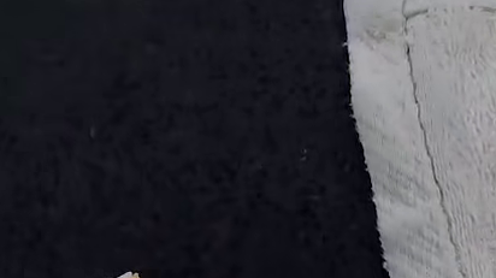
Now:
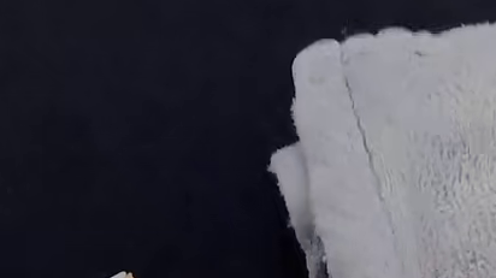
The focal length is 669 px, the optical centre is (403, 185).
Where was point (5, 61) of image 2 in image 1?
out of view
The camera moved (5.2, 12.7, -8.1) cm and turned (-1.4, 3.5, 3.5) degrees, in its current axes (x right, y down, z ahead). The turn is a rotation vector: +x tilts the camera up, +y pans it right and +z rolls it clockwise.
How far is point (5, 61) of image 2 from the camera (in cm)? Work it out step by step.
In image 1: out of view, so can't triangulate
Depth ≈ 17.1 cm
